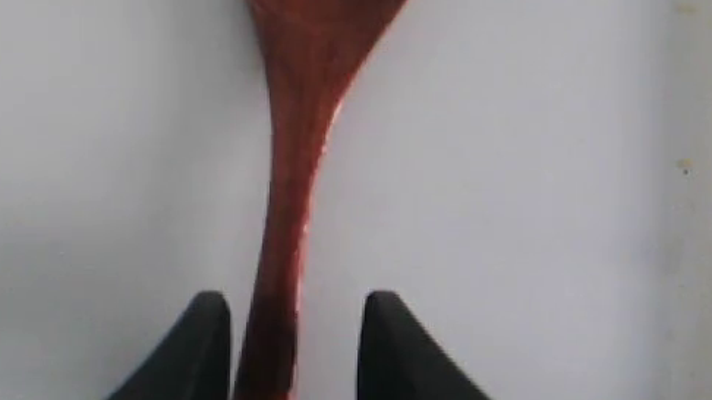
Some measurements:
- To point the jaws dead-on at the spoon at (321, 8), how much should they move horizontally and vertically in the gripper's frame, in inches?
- right 0.2 inches and up 2.0 inches
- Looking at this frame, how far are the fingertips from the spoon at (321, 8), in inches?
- 2.4 inches
